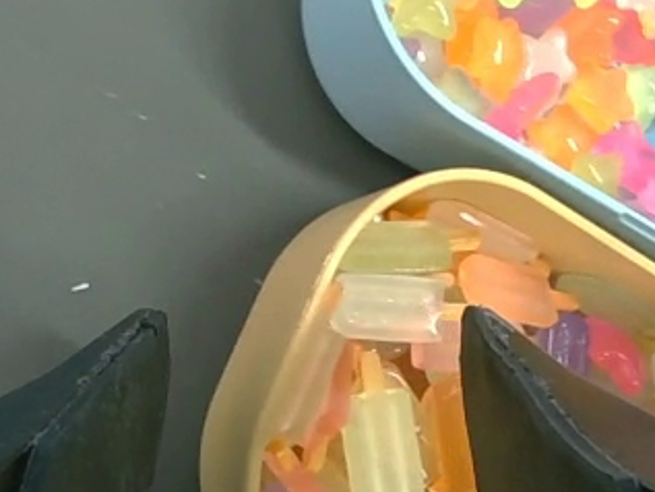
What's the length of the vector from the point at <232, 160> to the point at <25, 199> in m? It comes to 0.047 metres.
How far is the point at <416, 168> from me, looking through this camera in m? It's about 0.197 metres away.
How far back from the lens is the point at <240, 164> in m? 0.189 metres from the camera.
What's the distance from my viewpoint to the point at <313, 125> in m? Estimated at 0.197 metres.
